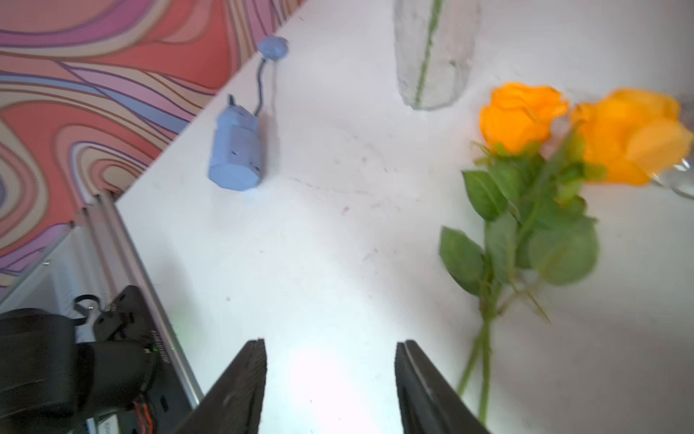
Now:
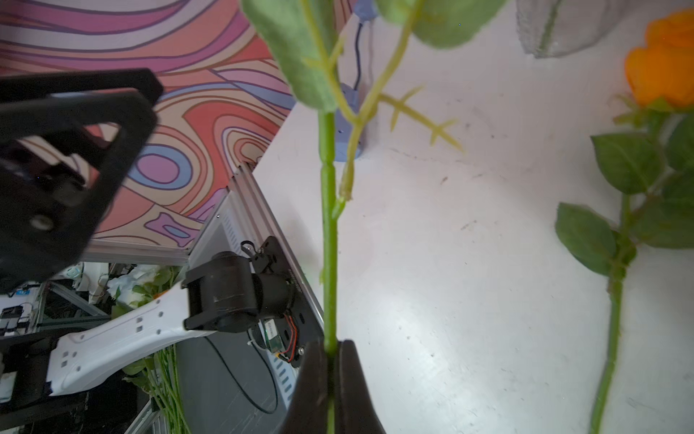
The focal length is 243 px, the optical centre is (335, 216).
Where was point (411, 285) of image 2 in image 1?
[313, 329]
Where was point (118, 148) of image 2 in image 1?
moved
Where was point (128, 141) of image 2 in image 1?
moved
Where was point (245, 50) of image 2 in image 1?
[120, 54]
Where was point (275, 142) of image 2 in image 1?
[154, 167]
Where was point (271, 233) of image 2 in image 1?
[132, 282]
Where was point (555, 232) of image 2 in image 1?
[438, 255]
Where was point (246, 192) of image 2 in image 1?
[101, 229]
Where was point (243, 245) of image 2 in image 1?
[79, 302]
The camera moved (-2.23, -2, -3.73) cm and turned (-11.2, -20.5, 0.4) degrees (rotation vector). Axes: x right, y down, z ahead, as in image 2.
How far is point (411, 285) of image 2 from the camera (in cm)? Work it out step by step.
Same point in image 1: (313, 329)
Lens distortion: small, but non-square pixels can throw off triangulation
Depth by eye ≈ 29.1 cm
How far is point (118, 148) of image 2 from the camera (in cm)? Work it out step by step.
Same point in image 1: it moved, so can't triangulate
Depth by eye ≈ 11.8 cm
